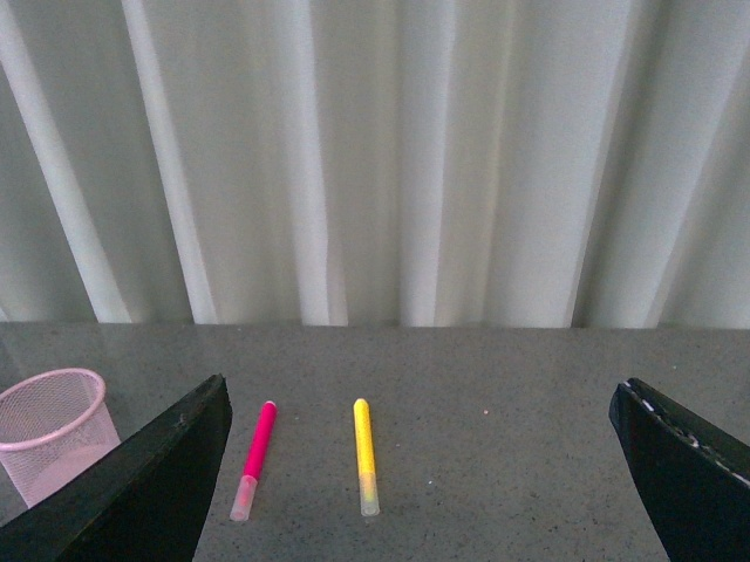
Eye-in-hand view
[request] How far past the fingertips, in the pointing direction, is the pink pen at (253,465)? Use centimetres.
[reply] 21.2
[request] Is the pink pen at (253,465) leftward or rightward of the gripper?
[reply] left
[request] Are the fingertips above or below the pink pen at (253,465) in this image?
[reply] above
